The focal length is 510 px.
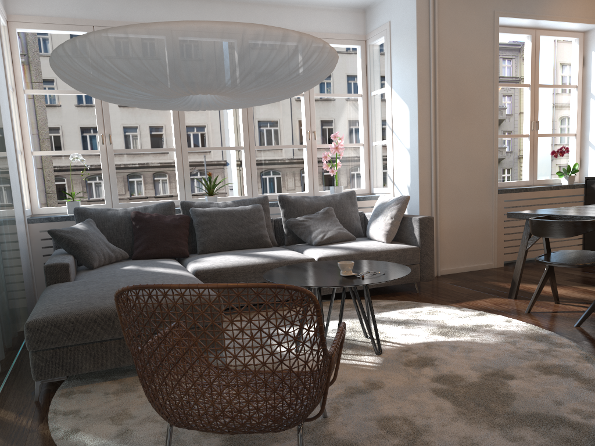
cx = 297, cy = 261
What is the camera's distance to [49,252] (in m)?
4.42

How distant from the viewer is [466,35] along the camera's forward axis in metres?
4.92

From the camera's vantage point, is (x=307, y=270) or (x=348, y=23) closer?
(x=307, y=270)

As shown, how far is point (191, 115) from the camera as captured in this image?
185 feet

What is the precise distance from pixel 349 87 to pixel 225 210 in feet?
170

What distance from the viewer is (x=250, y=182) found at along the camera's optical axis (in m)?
5.31

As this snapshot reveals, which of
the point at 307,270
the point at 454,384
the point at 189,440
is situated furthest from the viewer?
the point at 307,270

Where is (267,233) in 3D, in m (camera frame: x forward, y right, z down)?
(4.55, -0.27, -0.25)

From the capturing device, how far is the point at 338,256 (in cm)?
409

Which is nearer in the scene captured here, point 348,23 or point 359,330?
point 359,330

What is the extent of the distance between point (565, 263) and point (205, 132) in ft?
185

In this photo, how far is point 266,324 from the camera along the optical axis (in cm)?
362

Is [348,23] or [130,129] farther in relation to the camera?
[130,129]

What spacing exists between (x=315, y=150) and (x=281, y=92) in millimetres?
2856

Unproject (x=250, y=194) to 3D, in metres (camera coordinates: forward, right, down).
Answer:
(5.32, -0.48, -0.69)

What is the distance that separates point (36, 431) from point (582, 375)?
8.20ft

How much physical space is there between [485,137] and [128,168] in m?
56.7

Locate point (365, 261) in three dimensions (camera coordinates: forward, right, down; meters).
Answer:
(3.26, 0.43, 0.00)

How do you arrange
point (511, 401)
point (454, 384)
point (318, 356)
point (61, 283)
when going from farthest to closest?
point (61, 283) → point (454, 384) → point (511, 401) → point (318, 356)

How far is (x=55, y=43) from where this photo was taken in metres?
54.6

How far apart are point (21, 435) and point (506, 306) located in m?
3.20

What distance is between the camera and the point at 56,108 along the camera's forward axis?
183 feet

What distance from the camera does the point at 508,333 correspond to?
3.16m
